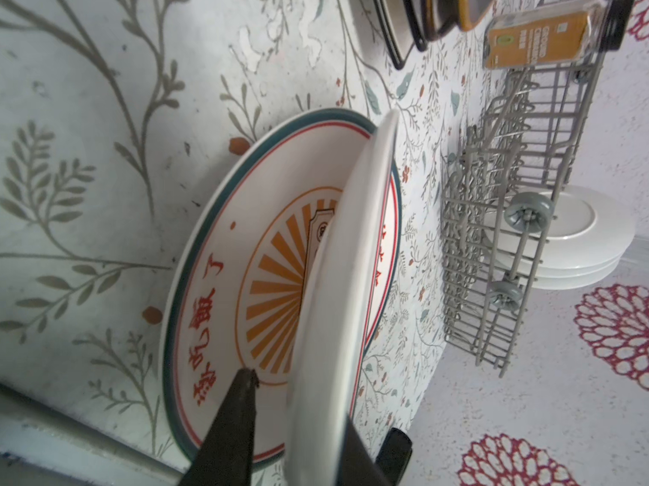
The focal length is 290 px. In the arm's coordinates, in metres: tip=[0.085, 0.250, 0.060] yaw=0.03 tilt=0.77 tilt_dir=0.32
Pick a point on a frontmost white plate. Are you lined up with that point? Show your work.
Frontmost white plate: pixel (308, 442)
Where the gripper would land if lowered straight down: (217, 330)
Offset right in the image ~ -0.018 m (as if seen from straight overhead; perspective puts the point's pixel right of the landing spot)
Offset up in the image ~ 0.017 m (as if seen from straight overhead; perspective puts the point's pixel below the landing spot)
Image right, in the arm's axes = (cos(yaw), sin(yaw)) = (cos(0.03), sin(0.03)) = (1.000, 0.030)
Image up, in the arm's axes = (-sin(yaw), cos(yaw)) = (-0.030, 1.000)
Move = offset right * image right + offset up * image up = -0.018 * (1.000, 0.030) + 0.017 * (-0.030, 1.000) = (-0.019, 0.016) m
New position = tip + move = (0.085, 0.250) + (-0.019, 0.016) = (0.066, 0.266) m
Length of the move = sqrt((-0.019)**2 + 0.016**2) = 0.025 m
Lined up (within 0.02 m)? 0.025 >= 0.02, so no
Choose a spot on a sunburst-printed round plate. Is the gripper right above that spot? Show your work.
Sunburst-printed round plate: pixel (245, 265)
Where the gripper would land if lowered straight down: (217, 330)
Offset right in the image ~ 0.016 m
Offset up in the image ~ 0.023 m
Image right, in the arm's axes = (cos(yaw), sin(yaw)) = (cos(0.03), sin(0.03)) = (1.000, 0.030)
Image up, in the arm's axes = (-sin(yaw), cos(yaw)) = (-0.030, 1.000)
Move = offset right * image right + offset up * image up = 0.016 * (1.000, 0.030) + 0.023 * (-0.030, 1.000) = (0.015, 0.023) m
New position = tip + move = (0.085, 0.250) + (0.015, 0.023) = (0.100, 0.273) m
Length of the move = sqrt(0.015**2 + 0.023**2) = 0.027 m
Lined up (within 0.02 m)? 0.027 >= 0.02, so no
